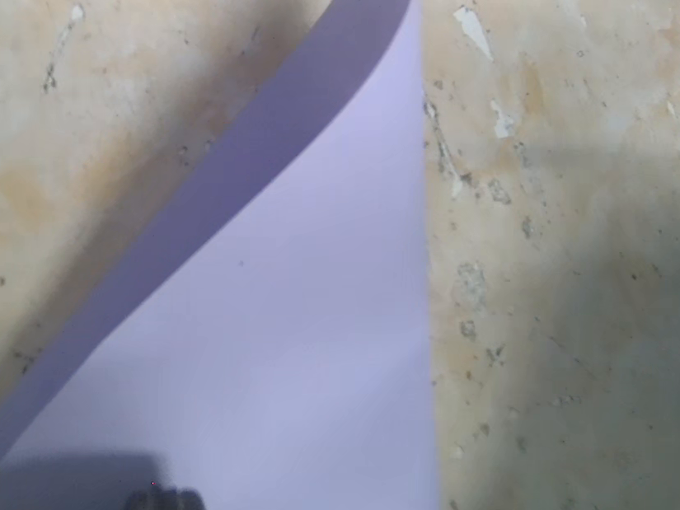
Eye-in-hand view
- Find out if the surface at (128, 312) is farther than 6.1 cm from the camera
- Yes.
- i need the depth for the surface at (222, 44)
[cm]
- Roughly 11.3 cm.
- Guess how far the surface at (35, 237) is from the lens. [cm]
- Roughly 8.2 cm.
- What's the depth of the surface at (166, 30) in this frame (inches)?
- Roughly 4.1 in.
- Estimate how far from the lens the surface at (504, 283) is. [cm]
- Roughly 17.2 cm.
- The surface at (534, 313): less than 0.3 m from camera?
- Yes.
